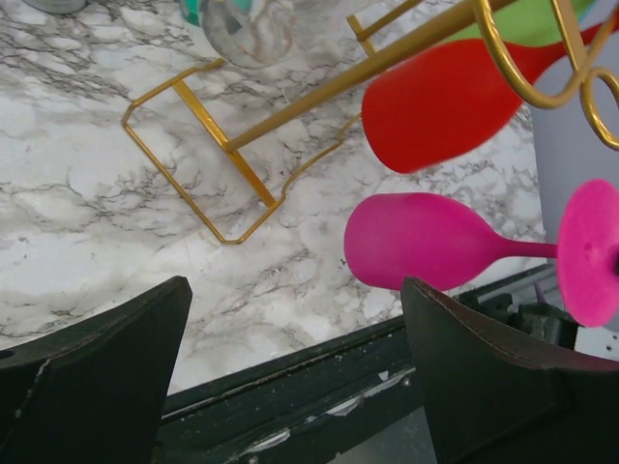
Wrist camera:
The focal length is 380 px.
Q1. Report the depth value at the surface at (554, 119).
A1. ~749 millimeters.

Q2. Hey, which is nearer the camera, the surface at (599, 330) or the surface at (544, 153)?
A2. The surface at (599, 330).

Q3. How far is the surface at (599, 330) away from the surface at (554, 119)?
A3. ~452 millimeters.

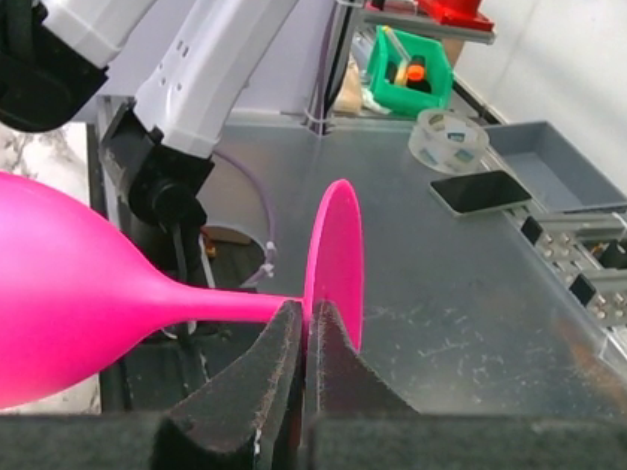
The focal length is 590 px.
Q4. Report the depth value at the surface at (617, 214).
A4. ~816 millimeters.

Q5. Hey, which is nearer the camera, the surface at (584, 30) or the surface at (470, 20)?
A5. The surface at (470, 20).

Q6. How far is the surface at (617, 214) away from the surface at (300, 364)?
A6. ~832 millimeters.

